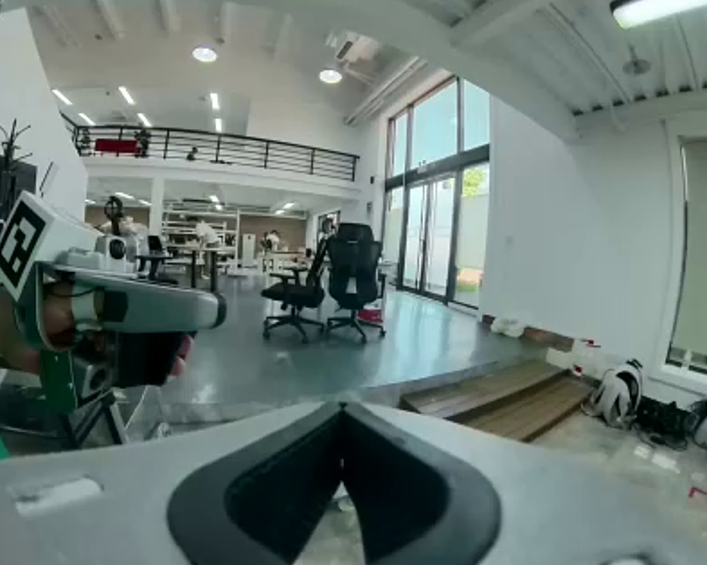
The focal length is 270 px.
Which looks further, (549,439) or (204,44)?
(204,44)

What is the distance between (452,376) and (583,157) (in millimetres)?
2759

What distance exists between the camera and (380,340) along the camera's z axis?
2688 millimetres

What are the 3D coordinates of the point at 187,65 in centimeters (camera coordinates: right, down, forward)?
(-401.5, -526.6, 482.2)

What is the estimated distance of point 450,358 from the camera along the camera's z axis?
232.7cm

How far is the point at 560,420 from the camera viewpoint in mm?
1710

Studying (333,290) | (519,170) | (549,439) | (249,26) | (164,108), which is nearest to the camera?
(549,439)

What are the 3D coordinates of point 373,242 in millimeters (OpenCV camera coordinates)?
(174, -353, 2343)

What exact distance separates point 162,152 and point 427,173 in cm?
635.1

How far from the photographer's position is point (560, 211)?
265.6cm

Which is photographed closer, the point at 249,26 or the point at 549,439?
the point at 549,439

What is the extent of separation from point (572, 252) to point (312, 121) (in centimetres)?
695.4

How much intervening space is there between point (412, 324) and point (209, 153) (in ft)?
20.305

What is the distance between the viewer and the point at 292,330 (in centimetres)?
278.5

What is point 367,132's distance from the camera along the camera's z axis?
701.1cm

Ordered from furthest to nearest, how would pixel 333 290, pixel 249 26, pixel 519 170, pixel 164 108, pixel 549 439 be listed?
pixel 164 108, pixel 249 26, pixel 519 170, pixel 333 290, pixel 549 439

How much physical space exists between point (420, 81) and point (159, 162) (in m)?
6.167

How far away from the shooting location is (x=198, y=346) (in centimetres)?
206.9

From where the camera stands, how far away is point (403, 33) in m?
1.375

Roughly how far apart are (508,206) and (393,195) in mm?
3549

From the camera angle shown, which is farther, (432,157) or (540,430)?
(432,157)

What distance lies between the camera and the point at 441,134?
4.906 m

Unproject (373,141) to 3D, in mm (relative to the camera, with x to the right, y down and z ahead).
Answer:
(551, -3795, 6743)
